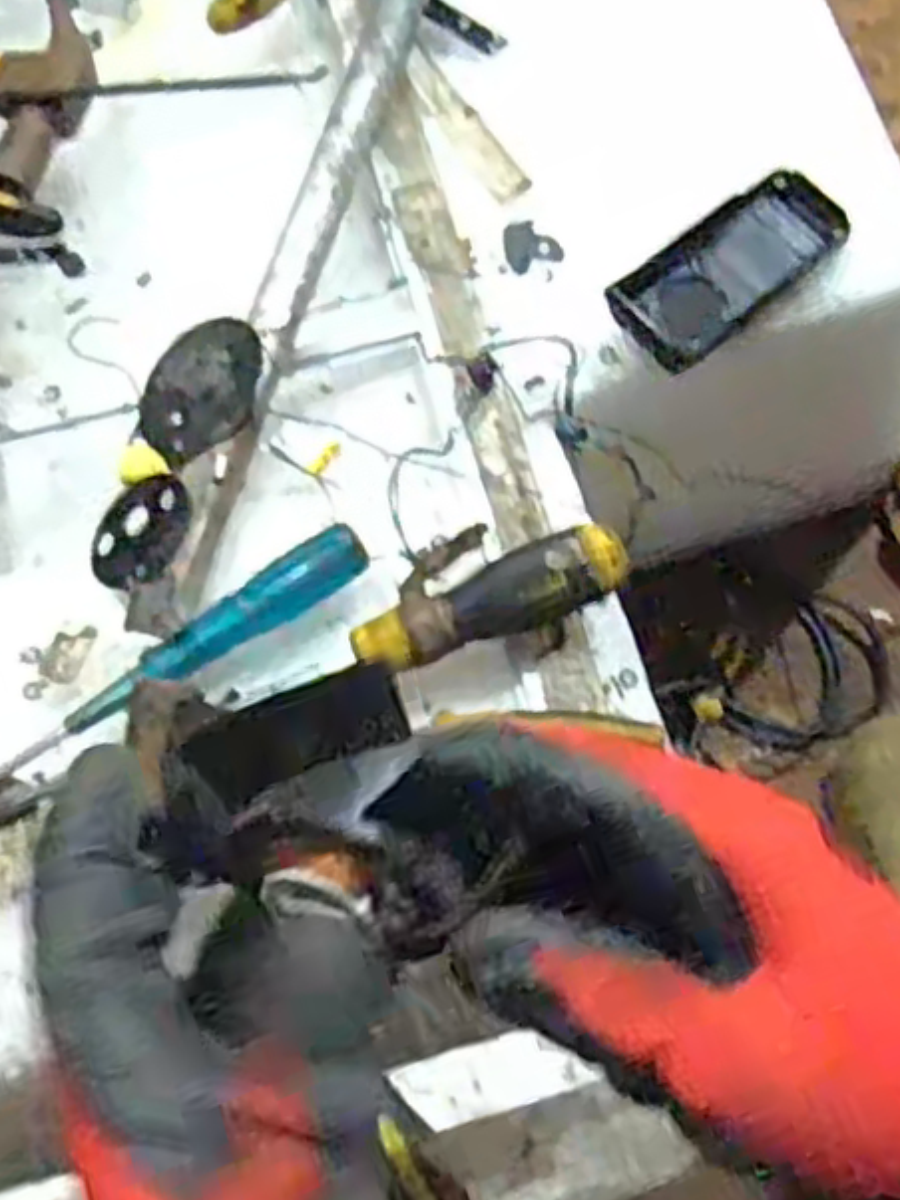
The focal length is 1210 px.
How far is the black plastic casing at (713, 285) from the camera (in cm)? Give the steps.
Endpoints: (632, 340), (827, 195)
Physical size ≈ 11.9 cm
Size in the image = √((827 - 632)² + (340 - 195)²) = 243 px
Distance = focal length · physical size / size in the image = 1210 · 11.9 / 243 = 59.3 cm
